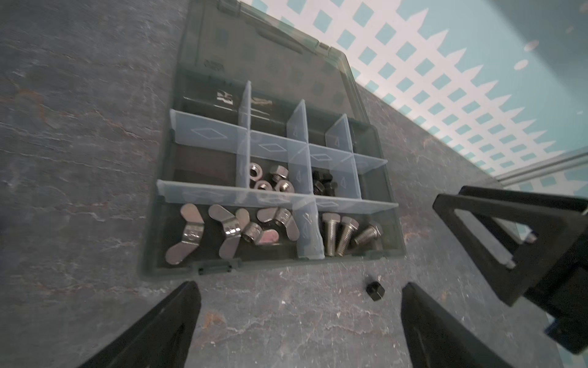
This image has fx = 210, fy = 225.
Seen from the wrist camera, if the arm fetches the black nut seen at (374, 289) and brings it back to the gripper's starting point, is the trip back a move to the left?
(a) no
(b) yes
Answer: (b)
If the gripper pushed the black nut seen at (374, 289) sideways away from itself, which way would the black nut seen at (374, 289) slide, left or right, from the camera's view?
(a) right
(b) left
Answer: (a)
